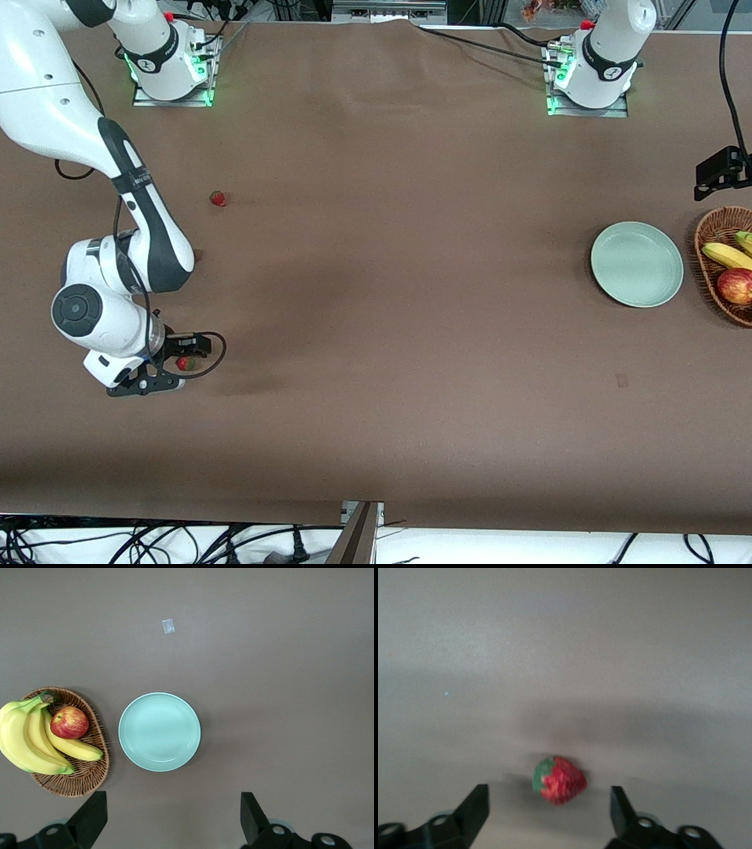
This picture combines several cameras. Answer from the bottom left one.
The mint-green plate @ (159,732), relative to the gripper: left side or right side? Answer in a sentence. That's left.
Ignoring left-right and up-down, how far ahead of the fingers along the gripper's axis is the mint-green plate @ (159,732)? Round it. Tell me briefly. About 16 in, forward only.
